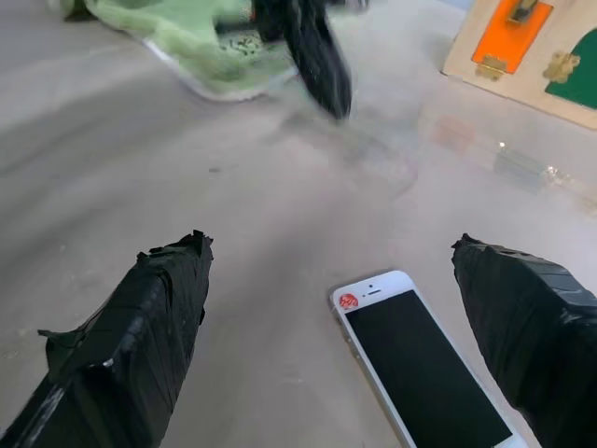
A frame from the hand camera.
Point x=562, y=29 has a depth from the camera of 13.2 in.
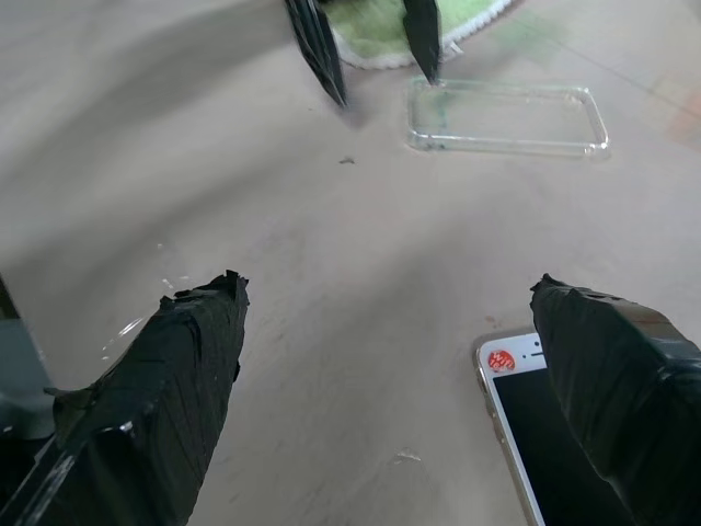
Point x=174, y=510 has a depth from the camera of 2.6 in.
